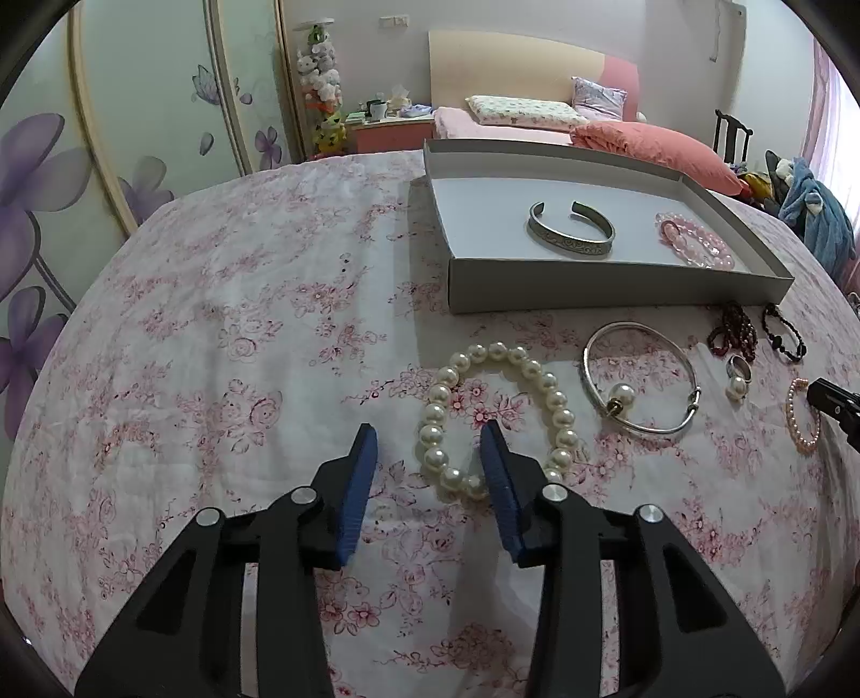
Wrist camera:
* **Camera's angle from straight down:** 39 degrees
